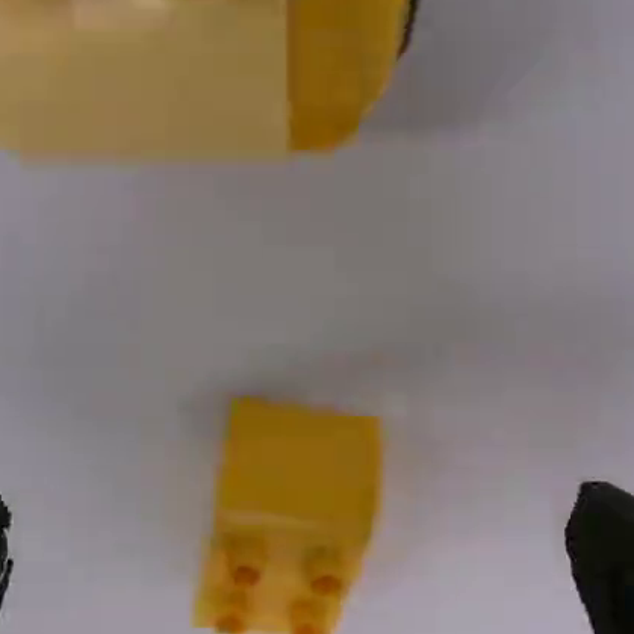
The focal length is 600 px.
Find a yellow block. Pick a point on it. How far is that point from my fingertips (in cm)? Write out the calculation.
Where the fingertips would meet: pixel (292, 519), depth ≈ 9.5 cm
Yellow block: pixel (294, 498), depth ≈ 11.0 cm
Ahead = object depth - fingertip depth = 11.0 - 9.5 = 1.5 cm
Right of the fingertips ≈ 0.1 cm
Down from the fingertips ≈ 0.1 cm
Straight-line distance = √(ahead² + right² + down²) = √(1.5² + 0.1² + 0.1²) = 1.5 cm
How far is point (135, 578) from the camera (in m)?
0.151
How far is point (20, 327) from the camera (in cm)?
11.2
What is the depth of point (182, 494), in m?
0.135
